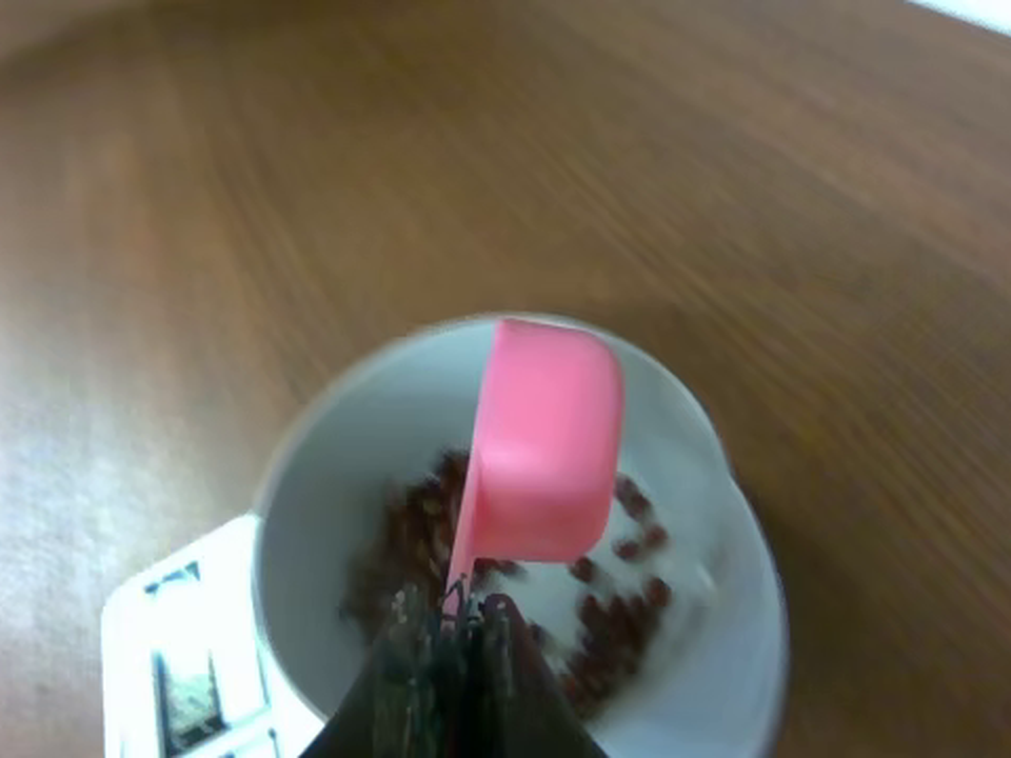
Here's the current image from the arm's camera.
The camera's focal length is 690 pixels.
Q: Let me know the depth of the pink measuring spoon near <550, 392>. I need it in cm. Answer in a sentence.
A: Seen from the camera, the pink measuring spoon near <550, 392> lies at a depth of 11.6 cm.
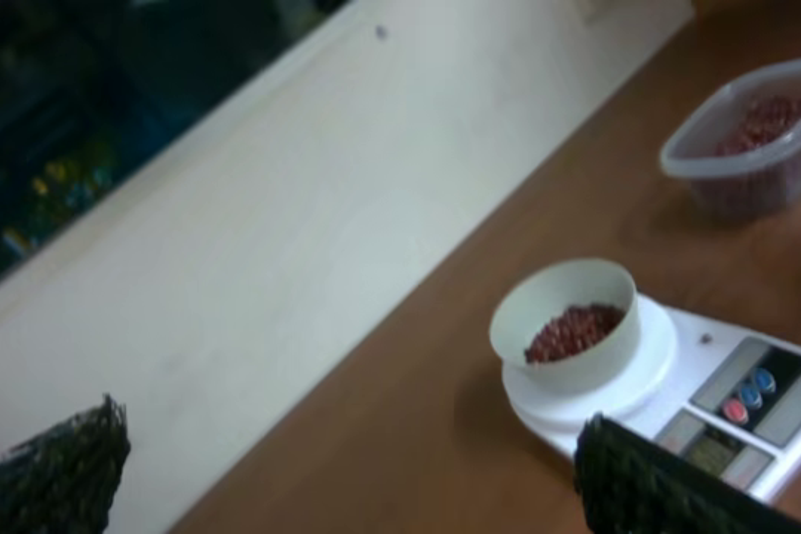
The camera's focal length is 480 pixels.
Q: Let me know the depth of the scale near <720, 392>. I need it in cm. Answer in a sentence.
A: Seen from the camera, the scale near <720, 392> lies at a depth of 31.9 cm.
